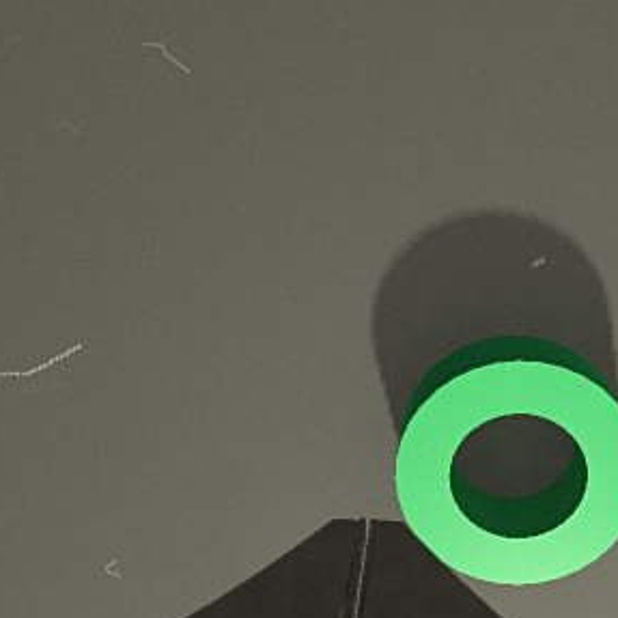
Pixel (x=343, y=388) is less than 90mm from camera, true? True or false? false
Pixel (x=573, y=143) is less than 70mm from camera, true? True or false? false
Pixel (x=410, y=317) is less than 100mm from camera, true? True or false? false
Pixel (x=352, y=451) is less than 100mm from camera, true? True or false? false
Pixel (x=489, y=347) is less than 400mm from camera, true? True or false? true
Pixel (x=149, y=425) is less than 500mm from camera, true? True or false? true
